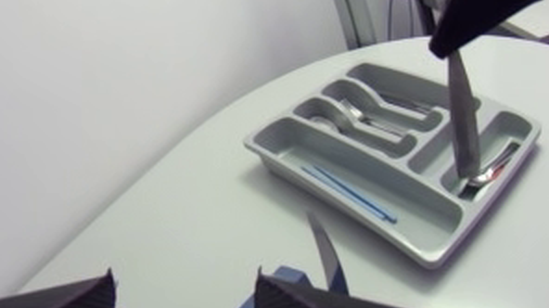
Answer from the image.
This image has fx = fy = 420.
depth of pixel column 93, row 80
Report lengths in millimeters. About 695 millimeters.
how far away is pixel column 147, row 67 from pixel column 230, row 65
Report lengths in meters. Roughly 0.229 meters in a straight line.
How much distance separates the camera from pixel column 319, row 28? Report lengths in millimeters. It's roughly 1210 millimeters from the lens.
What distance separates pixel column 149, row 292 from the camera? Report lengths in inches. It's about 20.5 inches away.
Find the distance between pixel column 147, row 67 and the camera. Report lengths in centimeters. The depth is 78.1 centimeters.
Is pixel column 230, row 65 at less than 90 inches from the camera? Yes
